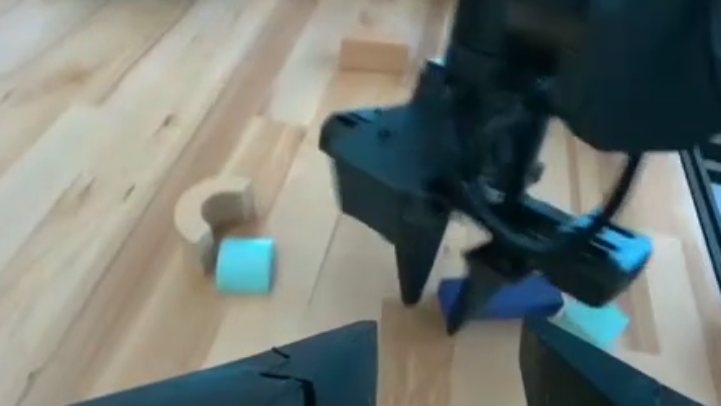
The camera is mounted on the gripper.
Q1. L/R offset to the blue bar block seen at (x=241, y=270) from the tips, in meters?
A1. 0.104 m to the left

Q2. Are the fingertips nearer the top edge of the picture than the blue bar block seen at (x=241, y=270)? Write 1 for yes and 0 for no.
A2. 0

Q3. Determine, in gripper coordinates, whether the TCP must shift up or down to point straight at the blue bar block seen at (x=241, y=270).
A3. down

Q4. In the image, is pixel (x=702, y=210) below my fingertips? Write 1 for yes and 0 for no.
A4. 0

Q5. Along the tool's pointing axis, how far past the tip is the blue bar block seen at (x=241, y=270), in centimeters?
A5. 18.8 cm

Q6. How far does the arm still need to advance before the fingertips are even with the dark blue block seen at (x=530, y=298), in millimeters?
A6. 195 mm

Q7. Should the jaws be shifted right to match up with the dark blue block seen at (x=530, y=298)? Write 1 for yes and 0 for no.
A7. 1

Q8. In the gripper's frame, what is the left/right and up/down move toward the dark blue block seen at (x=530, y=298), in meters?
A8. 0.068 m to the right, then 0.080 m down

